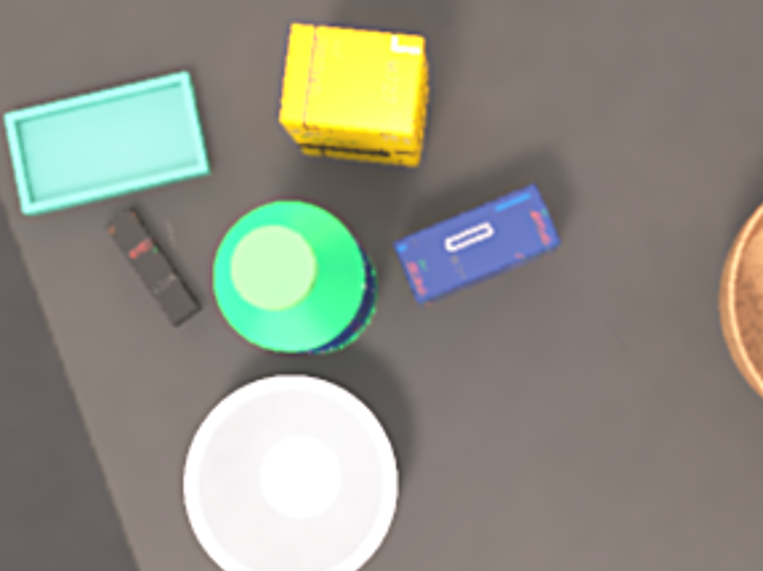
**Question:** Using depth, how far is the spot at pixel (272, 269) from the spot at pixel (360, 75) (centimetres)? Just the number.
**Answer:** 10.6

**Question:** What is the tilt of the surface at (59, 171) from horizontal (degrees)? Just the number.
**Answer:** 0

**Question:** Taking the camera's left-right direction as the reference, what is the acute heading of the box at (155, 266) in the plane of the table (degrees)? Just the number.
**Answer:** 55

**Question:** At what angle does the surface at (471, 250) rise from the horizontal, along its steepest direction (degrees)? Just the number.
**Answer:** 0

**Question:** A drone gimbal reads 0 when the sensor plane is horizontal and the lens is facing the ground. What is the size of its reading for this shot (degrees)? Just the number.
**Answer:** 4

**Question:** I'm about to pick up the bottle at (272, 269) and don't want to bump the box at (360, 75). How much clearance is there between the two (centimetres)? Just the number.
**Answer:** 3.4

